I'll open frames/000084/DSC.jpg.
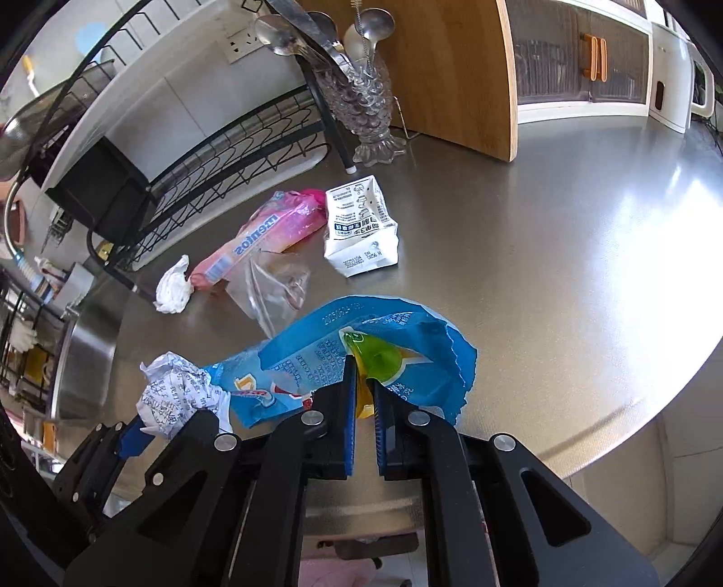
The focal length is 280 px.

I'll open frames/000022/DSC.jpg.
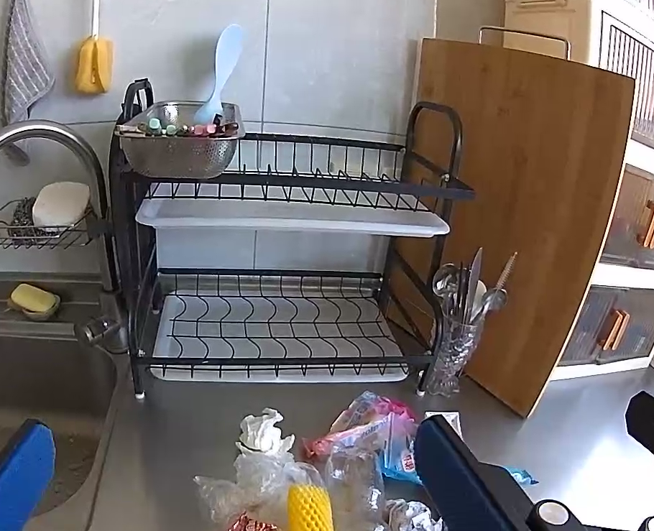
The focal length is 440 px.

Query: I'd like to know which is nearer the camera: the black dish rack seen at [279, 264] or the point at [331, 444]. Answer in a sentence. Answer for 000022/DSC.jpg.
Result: Looking at the black dish rack seen at [279, 264] and the point at [331, 444], what sits nearer the lens is the point at [331, 444].
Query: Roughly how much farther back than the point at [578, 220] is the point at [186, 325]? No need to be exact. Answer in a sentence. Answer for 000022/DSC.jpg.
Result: Seen from the camera, the point at [186, 325] lies further off than the point at [578, 220] by about 135 millimetres.
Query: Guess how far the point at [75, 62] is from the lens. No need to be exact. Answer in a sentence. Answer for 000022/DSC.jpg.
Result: The distance between the lens and the point at [75, 62] is 538 millimetres.
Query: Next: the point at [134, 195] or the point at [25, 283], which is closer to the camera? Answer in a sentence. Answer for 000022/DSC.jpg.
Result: Of the point at [134, 195] and the point at [25, 283], the camera is closer to the point at [134, 195].
